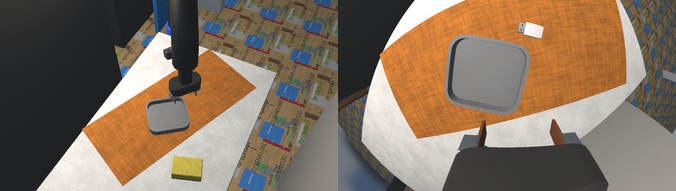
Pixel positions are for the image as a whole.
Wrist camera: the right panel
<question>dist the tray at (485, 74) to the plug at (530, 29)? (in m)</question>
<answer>about 0.113 metres</answer>
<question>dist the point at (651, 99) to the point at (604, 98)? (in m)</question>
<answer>about 2.098 metres</answer>
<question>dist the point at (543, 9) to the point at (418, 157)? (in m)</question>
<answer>about 0.530 metres</answer>
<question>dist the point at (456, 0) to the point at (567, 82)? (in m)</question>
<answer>about 0.271 metres</answer>
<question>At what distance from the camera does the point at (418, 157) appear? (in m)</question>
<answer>about 0.339 metres</answer>
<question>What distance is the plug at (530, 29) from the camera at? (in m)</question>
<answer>about 0.205 metres</answer>
